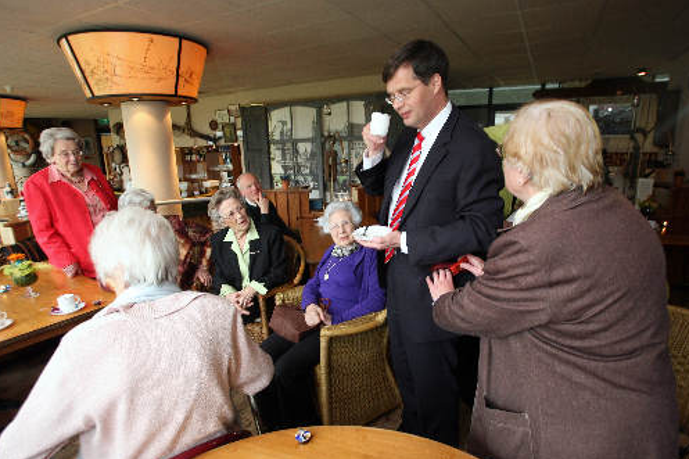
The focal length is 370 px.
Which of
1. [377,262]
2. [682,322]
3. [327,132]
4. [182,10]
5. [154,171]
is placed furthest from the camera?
[327,132]

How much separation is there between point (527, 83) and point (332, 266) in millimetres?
7125

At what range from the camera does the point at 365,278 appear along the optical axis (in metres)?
2.14

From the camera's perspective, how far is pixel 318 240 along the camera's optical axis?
14.6ft

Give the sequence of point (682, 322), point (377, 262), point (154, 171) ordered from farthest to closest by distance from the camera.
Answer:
point (154, 171)
point (377, 262)
point (682, 322)

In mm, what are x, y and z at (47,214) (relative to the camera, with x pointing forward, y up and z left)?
(2513, 103, 2013)

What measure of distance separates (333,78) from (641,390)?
6365 millimetres

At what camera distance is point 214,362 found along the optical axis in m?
1.02

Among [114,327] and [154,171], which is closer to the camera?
[114,327]

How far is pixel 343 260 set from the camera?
219 cm

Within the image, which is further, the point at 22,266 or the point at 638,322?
the point at 22,266

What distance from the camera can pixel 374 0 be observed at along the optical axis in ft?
9.38

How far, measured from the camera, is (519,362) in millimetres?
969

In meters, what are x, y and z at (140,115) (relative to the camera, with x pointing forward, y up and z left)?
(4.01, 1.23, 2.20)

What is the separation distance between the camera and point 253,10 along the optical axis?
117 inches

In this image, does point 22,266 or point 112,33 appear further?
point 112,33

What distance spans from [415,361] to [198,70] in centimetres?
365

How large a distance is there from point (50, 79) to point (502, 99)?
26.5ft

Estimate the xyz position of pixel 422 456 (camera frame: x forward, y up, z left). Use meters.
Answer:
(0.92, -0.57, -0.19)

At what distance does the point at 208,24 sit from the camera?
327cm

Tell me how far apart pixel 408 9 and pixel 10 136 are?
11.2 metres

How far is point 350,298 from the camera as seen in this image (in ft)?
7.18

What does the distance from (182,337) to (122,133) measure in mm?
10723
